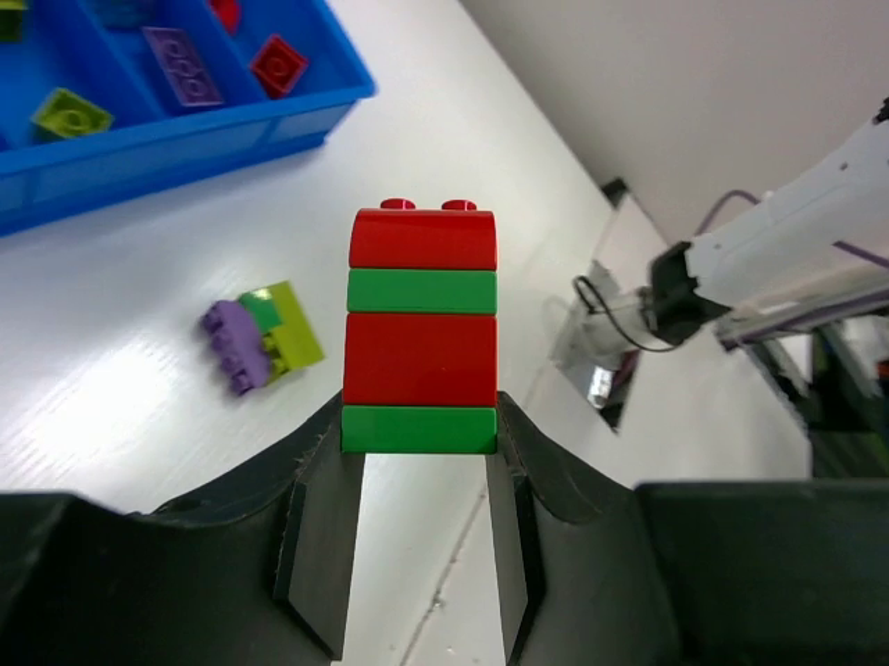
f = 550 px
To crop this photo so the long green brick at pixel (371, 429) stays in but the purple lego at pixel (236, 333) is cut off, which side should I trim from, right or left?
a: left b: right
a
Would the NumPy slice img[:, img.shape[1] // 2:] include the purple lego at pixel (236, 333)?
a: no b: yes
a
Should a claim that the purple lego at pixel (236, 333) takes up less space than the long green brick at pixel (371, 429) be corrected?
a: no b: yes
b
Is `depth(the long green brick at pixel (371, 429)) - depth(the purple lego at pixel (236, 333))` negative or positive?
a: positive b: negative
b
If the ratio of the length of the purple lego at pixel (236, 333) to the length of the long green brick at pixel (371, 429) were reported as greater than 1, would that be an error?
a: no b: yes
a
